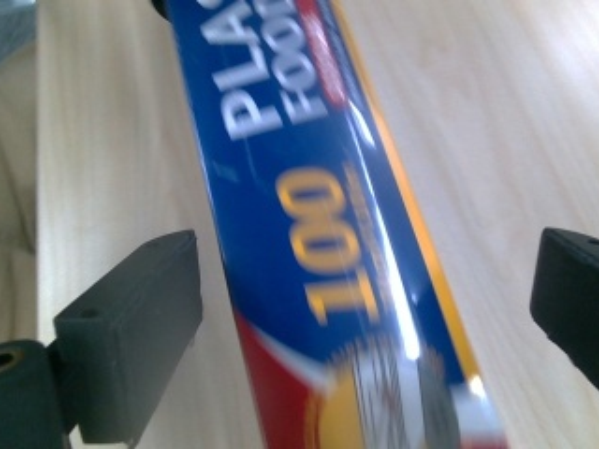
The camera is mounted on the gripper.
Question: How much is the distance from the point at (255, 202) to the point at (409, 171)? In millimeters, please. Tell me briefly.
Answer: Somewhere around 148 mm.

Question: How much is the distance from the point at (334, 264) to the point at (87, 139)? In millimeters, please. Tell me briefly.
Answer: Somewhere around 213 mm.

Question: How much is the distance from the point at (206, 66) to the point at (169, 335)? In millimeters, please. Tell me briefly.
Answer: Somewhere around 76 mm.

Question: Tell me if the point at (87, 139) is beyond 330 mm from the camera.
Answer: no

